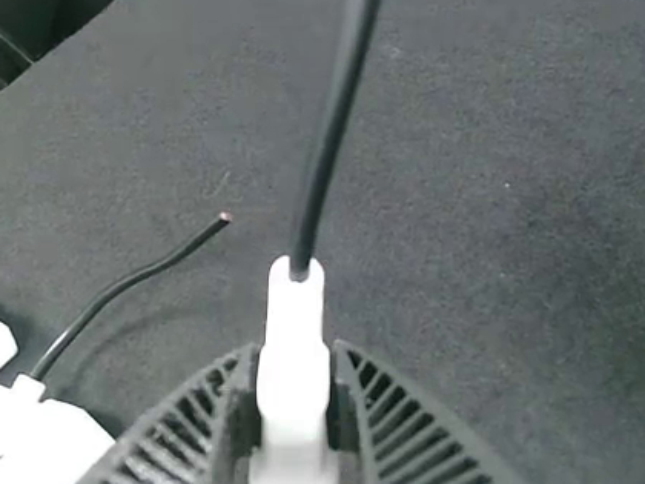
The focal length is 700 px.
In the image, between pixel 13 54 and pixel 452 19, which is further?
pixel 13 54

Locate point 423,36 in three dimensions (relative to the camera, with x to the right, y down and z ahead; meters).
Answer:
(0.041, -0.083, 0.286)

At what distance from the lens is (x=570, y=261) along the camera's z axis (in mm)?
218

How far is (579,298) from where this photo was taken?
0.212 meters

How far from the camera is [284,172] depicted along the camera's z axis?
285 millimetres

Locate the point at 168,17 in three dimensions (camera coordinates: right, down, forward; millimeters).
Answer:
(-78, -114, 364)

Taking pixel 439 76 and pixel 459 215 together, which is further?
pixel 439 76

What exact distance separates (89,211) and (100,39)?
110 mm

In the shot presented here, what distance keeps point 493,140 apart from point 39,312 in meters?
0.206

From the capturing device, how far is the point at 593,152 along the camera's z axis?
0.231 m

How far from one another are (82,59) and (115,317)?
0.162 m

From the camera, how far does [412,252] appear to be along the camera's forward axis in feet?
0.799

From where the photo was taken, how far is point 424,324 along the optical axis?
0.753 ft

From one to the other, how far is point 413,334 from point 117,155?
7.00 inches

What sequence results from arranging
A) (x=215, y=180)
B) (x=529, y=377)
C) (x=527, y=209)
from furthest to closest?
(x=215, y=180)
(x=527, y=209)
(x=529, y=377)

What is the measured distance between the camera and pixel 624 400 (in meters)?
0.194

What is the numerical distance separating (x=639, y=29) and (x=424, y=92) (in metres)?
0.078

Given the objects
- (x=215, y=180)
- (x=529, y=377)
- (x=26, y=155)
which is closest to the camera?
(x=529, y=377)

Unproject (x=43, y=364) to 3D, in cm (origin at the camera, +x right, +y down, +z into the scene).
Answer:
(-11.1, 4.9, 28.2)

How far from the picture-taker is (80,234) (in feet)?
1.051

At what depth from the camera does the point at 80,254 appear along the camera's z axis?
1.031ft

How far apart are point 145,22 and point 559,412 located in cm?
28.5

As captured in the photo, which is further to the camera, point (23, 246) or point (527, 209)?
point (23, 246)
